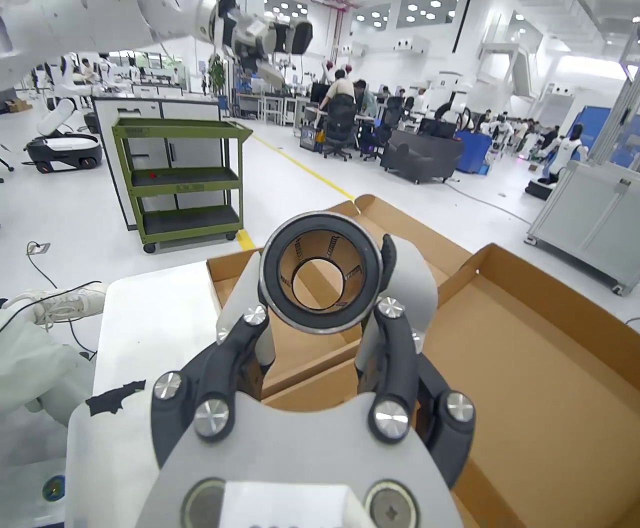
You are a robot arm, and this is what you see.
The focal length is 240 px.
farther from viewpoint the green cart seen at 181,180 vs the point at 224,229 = point at 224,229
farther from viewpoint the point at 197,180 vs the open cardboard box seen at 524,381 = point at 197,180
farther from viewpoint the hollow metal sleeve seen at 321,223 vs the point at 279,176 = point at 279,176
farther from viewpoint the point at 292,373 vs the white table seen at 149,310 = white table seen at 149,310
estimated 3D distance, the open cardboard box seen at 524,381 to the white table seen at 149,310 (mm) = 640
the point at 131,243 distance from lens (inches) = 61.3
